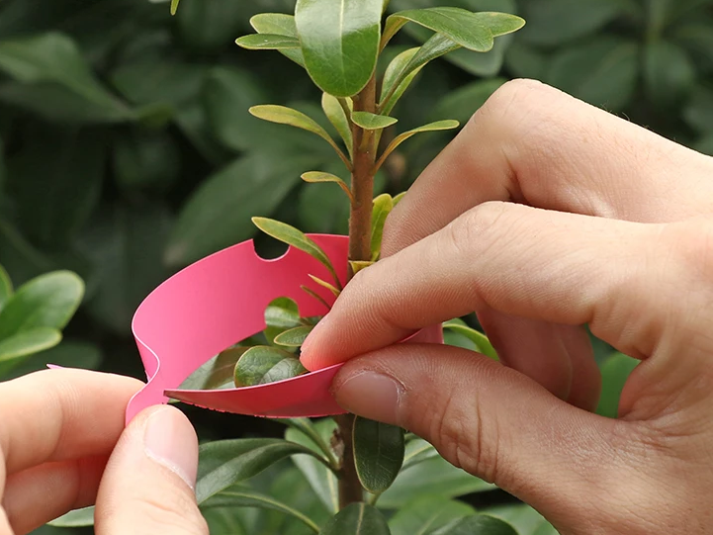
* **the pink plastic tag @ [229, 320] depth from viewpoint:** 40.5 cm.
